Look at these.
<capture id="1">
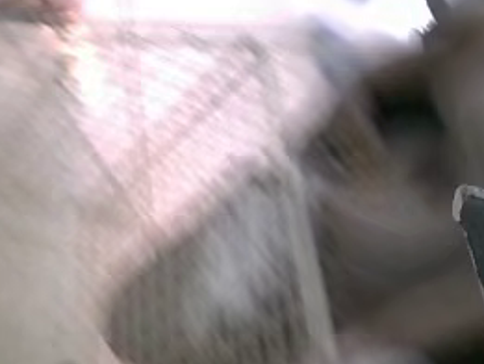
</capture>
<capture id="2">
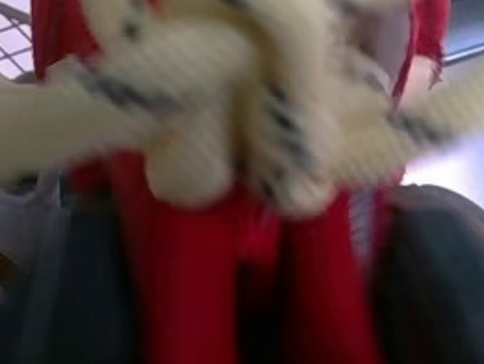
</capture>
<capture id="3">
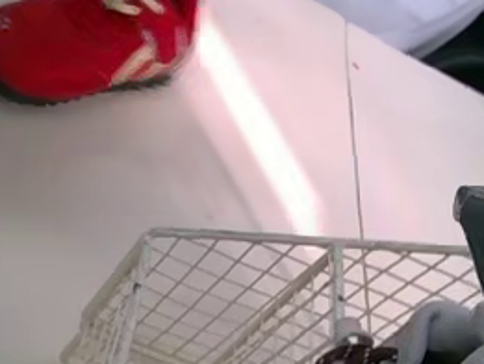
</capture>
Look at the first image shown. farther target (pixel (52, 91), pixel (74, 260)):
pixel (52, 91)
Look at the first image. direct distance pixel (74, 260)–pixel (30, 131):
9.2 cm
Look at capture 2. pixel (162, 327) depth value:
6.1 cm
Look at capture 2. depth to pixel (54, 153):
6.5 cm
